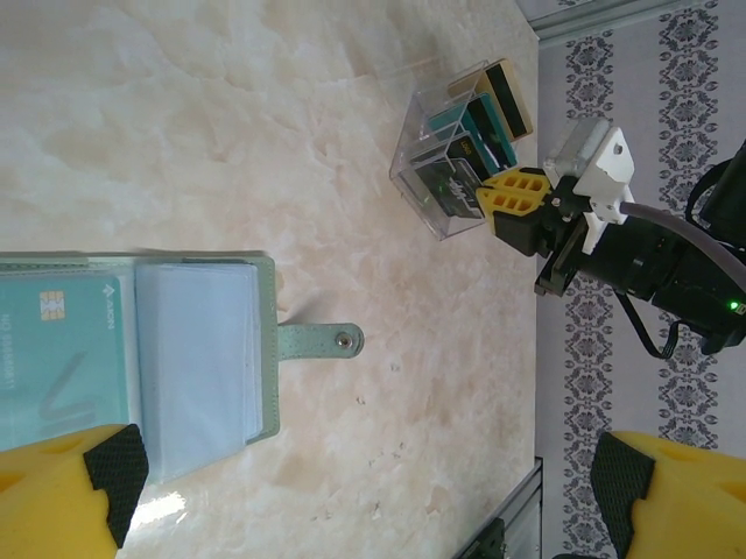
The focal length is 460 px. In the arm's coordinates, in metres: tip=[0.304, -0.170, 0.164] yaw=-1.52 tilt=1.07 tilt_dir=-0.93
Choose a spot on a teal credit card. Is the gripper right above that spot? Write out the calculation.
Teal credit card: at (63, 373)
Going straight down, the gripper lands at: (56, 383)
Offset right in the image ≈ 0.002 m
Offset up in the image ≈ 0.004 m
Image right, in the arm's axes = (cos(yaw), sin(yaw)) = (cos(-1.52), sin(-1.52)) = (0.051, -0.999)
Image up, in the arm's axes = (-sin(yaw), cos(yaw)) = (0.999, 0.051)
Move = offset right × image right + offset up × image up = 0.002 × (0.051, -0.999) + 0.004 × (0.999, 0.051) = (0.004, -0.002) m
Target = tip + move = (0.304, -0.170) + (0.004, -0.002) = (0.308, -0.172) m
Distance to move = √(0.004² + (-0.002)²) = 0.004 m
Lined up (within 0.02 m)? 0.004 < 0.02, so yes
